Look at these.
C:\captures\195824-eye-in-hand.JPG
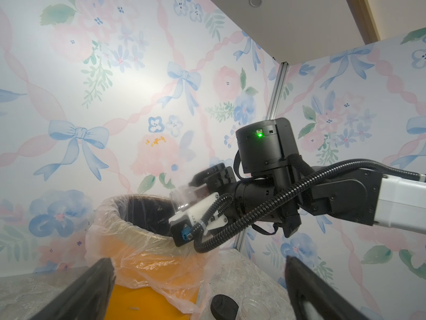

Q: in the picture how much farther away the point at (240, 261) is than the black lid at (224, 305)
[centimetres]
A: 28.9
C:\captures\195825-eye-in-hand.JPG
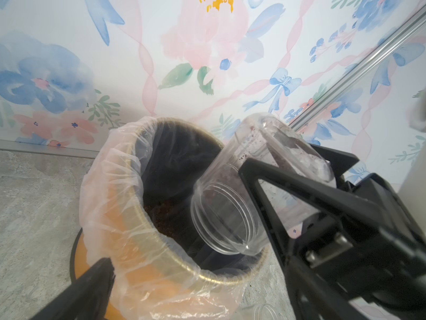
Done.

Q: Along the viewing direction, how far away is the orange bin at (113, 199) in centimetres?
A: 14.4
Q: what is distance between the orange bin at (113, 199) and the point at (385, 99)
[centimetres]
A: 83.6
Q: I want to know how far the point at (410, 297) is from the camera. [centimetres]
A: 10.0
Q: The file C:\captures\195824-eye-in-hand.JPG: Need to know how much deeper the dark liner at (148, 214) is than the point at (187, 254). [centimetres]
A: 17.6
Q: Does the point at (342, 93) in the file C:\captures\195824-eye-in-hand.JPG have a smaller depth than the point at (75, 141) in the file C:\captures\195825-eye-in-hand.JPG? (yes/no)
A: No
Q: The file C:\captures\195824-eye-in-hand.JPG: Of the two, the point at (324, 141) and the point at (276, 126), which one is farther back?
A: point at (324, 141)
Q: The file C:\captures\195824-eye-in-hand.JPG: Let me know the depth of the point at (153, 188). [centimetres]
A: 65.1
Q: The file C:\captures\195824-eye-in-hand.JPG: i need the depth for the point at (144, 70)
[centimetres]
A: 58.2
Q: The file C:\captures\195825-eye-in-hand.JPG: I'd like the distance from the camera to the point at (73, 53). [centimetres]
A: 29.5
